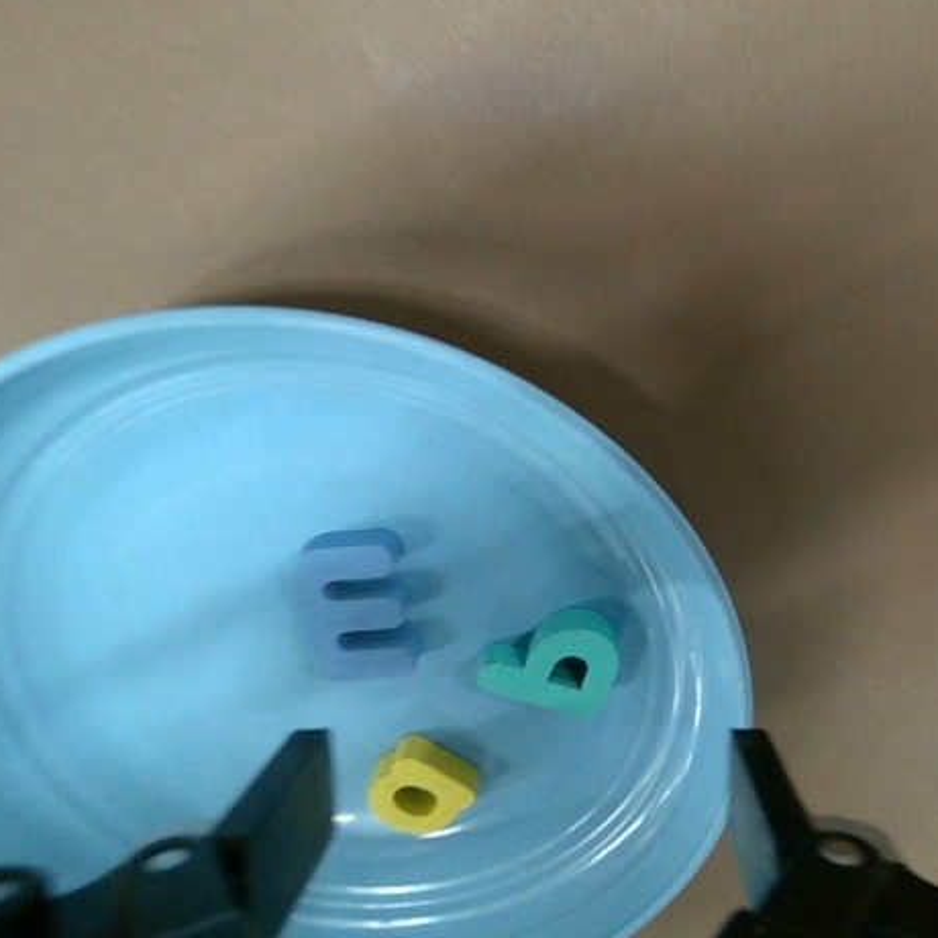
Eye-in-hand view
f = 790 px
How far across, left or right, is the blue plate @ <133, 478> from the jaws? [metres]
0.087 meters left
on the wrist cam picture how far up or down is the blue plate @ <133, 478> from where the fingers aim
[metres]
0.057 meters up
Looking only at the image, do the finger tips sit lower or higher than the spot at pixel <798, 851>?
higher
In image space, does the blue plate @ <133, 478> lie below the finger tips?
no
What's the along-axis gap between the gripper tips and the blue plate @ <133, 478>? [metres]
0.012 meters
